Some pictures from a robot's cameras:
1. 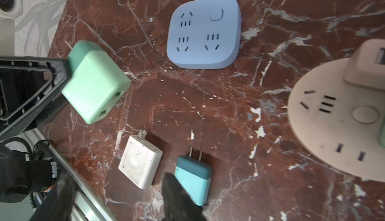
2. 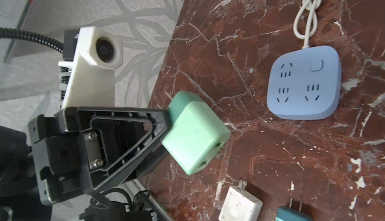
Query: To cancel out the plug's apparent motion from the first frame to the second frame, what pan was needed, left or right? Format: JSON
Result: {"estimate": "right"}
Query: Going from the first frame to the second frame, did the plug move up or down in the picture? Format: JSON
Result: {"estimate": "down"}
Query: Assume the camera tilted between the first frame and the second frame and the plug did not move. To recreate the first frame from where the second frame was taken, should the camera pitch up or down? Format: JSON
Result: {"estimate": "down"}
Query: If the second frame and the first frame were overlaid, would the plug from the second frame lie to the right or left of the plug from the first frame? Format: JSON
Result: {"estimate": "right"}
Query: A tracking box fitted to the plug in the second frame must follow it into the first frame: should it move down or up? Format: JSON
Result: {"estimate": "up"}
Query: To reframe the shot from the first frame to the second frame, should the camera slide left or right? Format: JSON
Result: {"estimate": "left"}
